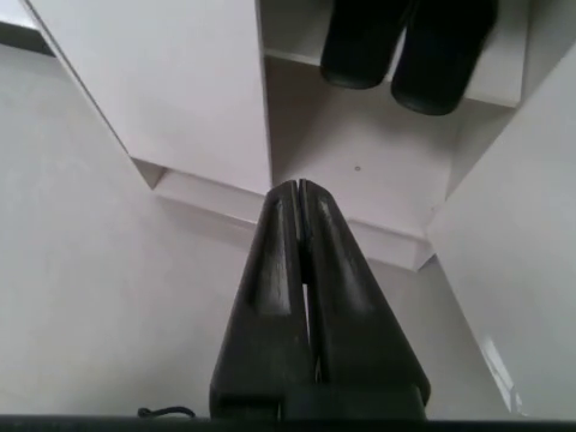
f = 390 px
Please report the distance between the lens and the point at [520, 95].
Approximately 460 mm.
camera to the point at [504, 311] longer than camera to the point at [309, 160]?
no
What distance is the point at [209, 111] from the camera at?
Around 520 mm.
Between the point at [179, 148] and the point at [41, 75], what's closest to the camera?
The point at [179, 148] is nearer the lens.
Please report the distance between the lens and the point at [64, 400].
The point at [64, 400] sits about 717 mm away.
